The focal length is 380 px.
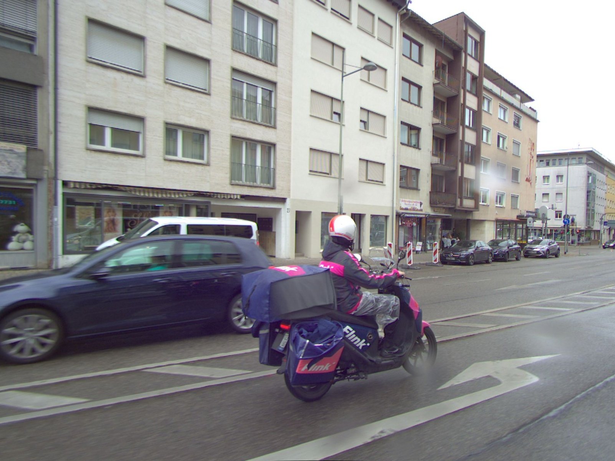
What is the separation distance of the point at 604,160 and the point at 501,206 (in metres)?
51.3

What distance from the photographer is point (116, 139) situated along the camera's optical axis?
14.6 m

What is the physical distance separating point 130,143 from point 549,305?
48.3ft

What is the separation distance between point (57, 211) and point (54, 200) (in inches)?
14.7

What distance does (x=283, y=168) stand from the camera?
63.2 ft

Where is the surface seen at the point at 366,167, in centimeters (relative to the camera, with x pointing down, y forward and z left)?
(-383, 2370, -374)

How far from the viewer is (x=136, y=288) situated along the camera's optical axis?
197 inches

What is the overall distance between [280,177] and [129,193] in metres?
7.10

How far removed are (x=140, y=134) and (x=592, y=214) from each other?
80422 mm

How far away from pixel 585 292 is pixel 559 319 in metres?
4.25

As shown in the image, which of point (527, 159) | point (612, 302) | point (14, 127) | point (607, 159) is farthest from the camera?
point (607, 159)

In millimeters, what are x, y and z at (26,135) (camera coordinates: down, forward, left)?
(-2964, 12679, 9102)

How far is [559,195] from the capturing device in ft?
209

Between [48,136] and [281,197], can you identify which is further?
[281,197]

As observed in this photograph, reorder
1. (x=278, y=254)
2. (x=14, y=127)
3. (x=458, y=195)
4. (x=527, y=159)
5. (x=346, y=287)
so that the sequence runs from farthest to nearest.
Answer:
(x=527, y=159) → (x=458, y=195) → (x=14, y=127) → (x=346, y=287) → (x=278, y=254)

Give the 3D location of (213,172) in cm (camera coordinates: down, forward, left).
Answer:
(-244, 1670, 410)

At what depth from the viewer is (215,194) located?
17.0 metres

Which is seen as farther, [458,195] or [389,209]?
[458,195]

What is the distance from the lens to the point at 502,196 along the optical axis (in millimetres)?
38752

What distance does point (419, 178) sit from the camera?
28.0 meters

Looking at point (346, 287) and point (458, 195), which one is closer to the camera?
point (346, 287)

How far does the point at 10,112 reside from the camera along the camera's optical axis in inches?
482

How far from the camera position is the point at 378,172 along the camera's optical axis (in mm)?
24525
